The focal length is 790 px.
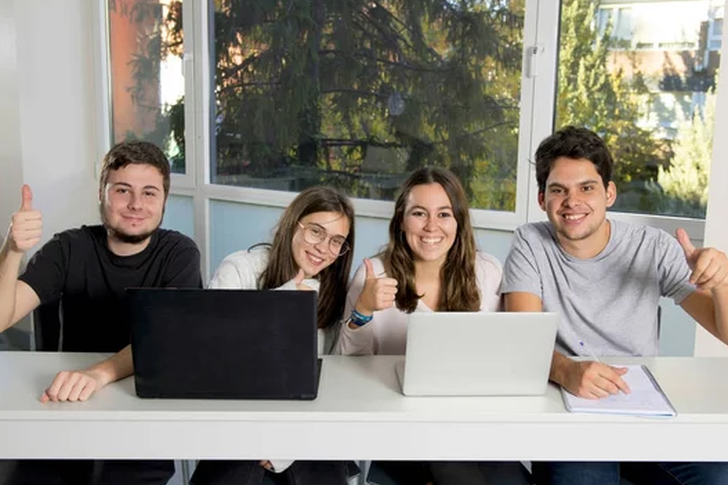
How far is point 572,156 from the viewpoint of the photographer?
6.68 feet

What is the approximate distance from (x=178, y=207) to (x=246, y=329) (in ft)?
10.2

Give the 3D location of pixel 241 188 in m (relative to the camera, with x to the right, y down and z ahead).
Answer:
(-0.64, -0.28, 4.14)

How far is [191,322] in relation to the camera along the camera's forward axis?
144 cm

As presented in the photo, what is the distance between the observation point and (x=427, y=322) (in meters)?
1.47

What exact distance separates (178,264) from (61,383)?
21.6 inches

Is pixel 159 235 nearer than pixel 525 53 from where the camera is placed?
Yes

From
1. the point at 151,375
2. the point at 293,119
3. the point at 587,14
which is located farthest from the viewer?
the point at 293,119

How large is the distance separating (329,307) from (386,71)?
1.75 m

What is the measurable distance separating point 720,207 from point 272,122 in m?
2.26

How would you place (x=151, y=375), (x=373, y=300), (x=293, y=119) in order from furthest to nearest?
(x=293, y=119) → (x=373, y=300) → (x=151, y=375)

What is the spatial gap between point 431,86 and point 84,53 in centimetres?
219

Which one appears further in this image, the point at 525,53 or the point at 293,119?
the point at 293,119

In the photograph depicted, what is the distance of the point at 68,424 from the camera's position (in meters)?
1.48

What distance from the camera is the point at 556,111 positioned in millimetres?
3131

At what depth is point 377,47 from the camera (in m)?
3.61

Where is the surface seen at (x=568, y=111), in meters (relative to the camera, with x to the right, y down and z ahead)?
(0.80, -0.51, 3.10)

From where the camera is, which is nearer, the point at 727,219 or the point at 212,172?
the point at 727,219

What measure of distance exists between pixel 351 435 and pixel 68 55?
3663mm

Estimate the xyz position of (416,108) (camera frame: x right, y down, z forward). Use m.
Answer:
(0.23, -0.60, 3.53)

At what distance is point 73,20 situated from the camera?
4447 millimetres

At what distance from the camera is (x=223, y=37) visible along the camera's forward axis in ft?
13.5

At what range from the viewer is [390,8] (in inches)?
139
